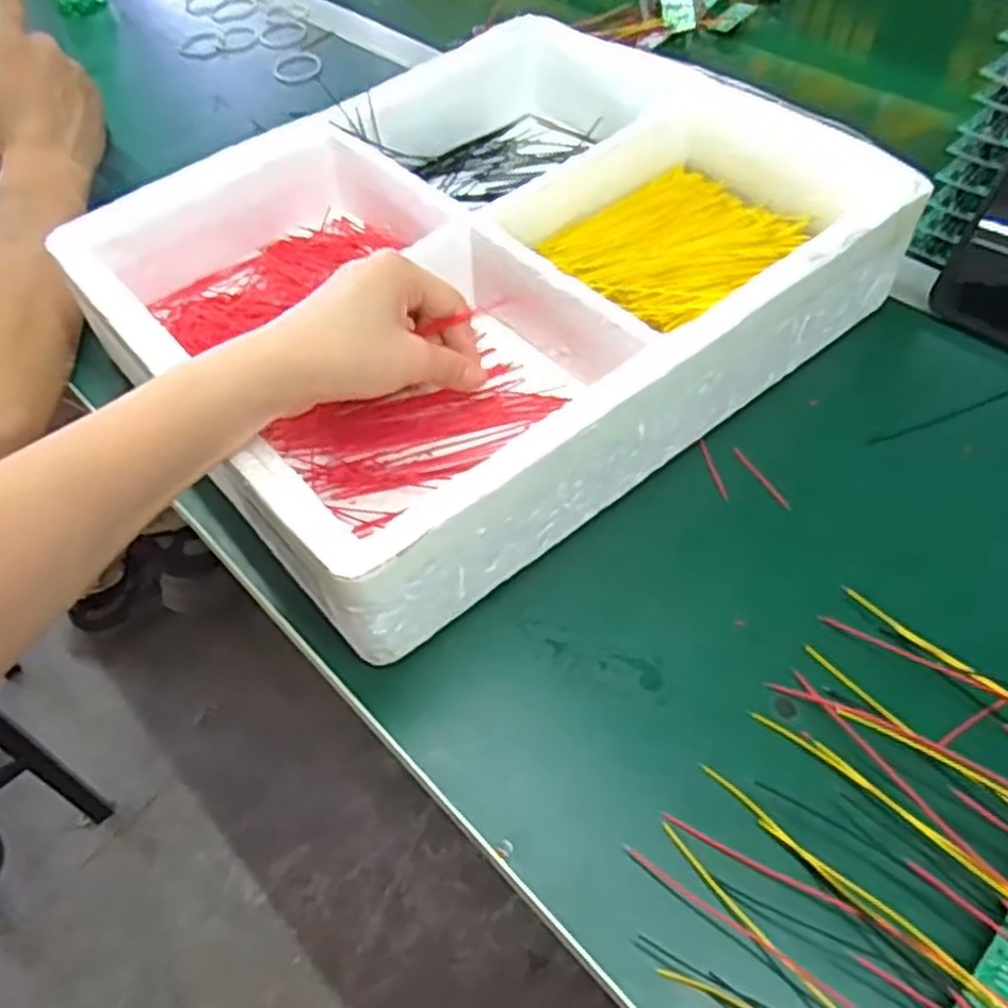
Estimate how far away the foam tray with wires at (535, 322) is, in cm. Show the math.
Edges: (296, 582), (884, 150)
Actual span ≈ 42.1 cm
Span in pixels = √((884 - 296)² + (582 - 150)²) = 730 px
Focal length ≈ 820 px
Distance from the camera = focal length × actual span / span in pixels = 820 × 42.1 / 730 = 47.3 cm
